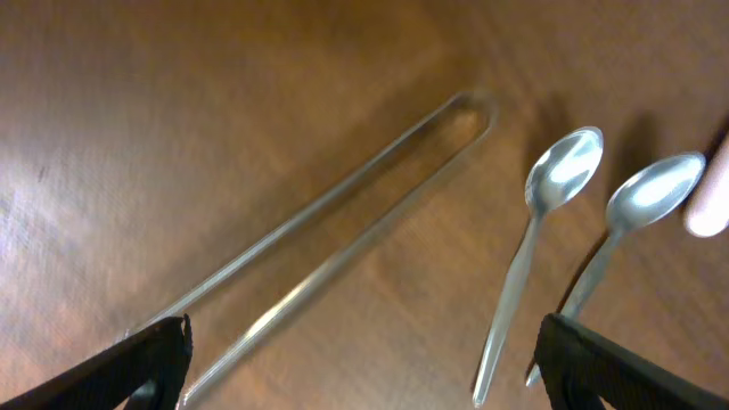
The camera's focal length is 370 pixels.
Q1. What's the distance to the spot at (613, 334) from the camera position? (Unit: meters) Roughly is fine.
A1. The spot at (613, 334) sits about 0.19 m away.

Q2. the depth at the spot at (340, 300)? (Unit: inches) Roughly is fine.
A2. Maybe 7 in.

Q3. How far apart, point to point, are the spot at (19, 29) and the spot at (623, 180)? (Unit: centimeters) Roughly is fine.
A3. About 29 cm apart.

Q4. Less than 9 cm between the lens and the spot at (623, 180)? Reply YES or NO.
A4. NO.

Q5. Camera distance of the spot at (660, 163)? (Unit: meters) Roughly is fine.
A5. It's 0.17 m away.

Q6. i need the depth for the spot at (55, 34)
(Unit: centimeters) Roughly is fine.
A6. I'd estimate 16 cm.

